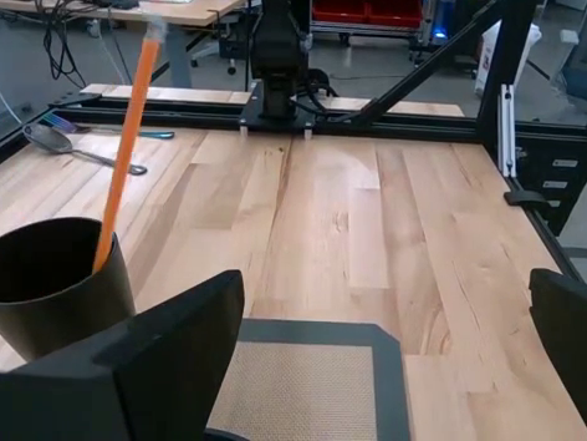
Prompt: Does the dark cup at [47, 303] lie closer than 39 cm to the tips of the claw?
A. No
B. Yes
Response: B.

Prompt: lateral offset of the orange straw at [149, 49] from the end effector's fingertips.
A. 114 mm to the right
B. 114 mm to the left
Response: B.

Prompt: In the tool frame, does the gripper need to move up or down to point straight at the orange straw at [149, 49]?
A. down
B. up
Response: B.

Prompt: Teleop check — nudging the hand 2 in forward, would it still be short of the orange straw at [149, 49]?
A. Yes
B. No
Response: A.

